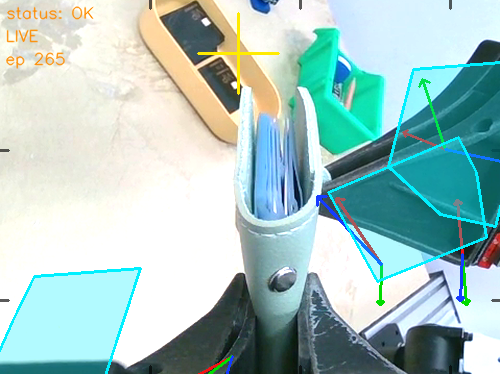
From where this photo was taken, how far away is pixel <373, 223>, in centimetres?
20.4 centimetres
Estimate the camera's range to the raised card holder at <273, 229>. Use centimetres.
9.0 centimetres
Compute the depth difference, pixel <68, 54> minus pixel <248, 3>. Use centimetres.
-21.1 centimetres
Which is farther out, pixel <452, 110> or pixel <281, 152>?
pixel <452, 110>
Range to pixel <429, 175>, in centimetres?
19.9 centimetres
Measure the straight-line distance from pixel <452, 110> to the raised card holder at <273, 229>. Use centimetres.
15.2 centimetres
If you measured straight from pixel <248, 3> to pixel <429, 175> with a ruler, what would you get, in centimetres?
54.3 centimetres
